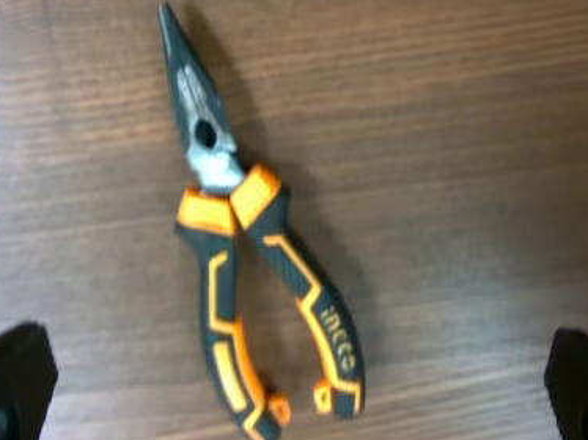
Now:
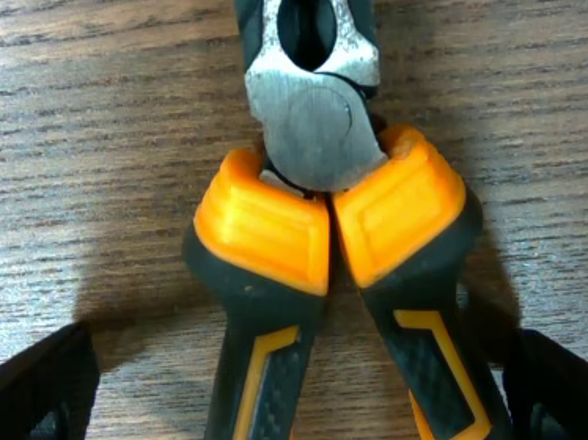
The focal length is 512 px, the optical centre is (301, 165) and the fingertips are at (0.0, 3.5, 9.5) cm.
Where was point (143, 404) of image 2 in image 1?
[152, 316]
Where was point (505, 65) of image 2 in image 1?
[297, 143]
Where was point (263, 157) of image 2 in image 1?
[198, 184]
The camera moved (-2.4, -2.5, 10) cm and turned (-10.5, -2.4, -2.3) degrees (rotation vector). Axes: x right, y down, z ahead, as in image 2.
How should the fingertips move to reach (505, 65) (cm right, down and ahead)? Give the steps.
Same point in image 1: (297, 143)
Lens distortion: small
Without the rotation = (297, 143) rotated by (10.5, 2.4, 2.3) degrees = (322, 47)
Shift in x = 322 - 505 = -183 px
Pixels from centre = 322 - 301 = 21 px
Depth = (focal length · move right - pixels from centre · move ahead) / shift = (512 · (-2.4) - 21 · 10) / (-183) = (-1228.8 - 210) / (-183) = -1438.8 / (-183) = 7.9 cm
Right of the camera = (x - centre x) · depth / focal length = (505 - 301) · 7.9 / 512 = 3.1 cm
Down from the camera = (y - centre y) · depth / focal length = (65 - 165) · 7.9 / 512 = -1.5 cm
Offset = (right, down, depth) - fingertips = (3.1, -1.5, 7.9) - (0.0, 3.5, 9.5) = (3.1, -5.0, -1.6) cm
If I closed now, would that point be between the fingertips? no
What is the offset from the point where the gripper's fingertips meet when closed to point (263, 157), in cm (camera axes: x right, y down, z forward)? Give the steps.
Same point in image 1: (198, 184)
Lens distortion: small
Without the rotation = (198, 184) rotated by (10.5, 2.4, 2.3) degrees = (220, 86)
Shift in y = 86 - 157 = -71 px
Pixels from centre = 86 - 165 = -79 px
Depth = (focal length · move down - pixels from centre · move ahead) / shift = (512 · (-2.5) - (-79) · 10) / (-71) = (-1280 - (-790)) / (-71) = -490 / (-71) = 6.9 cm
Right of the camera = (x - centre x) · depth / focal length = (263 - 301) · 6.9 / 512 = -0.5 cm
Down from the camera = (y - centre y) · depth / focal length = (157 - 165) · 6.9 / 512 = -0.1 cm
Offset = (right, down, depth) - fingertips = (-0.5, -0.1, 6.9) - (0.0, 3.5, 9.5) = (-0.5, -3.6, -2.6) cm
If I closed now, would that point be between the fingertips? no
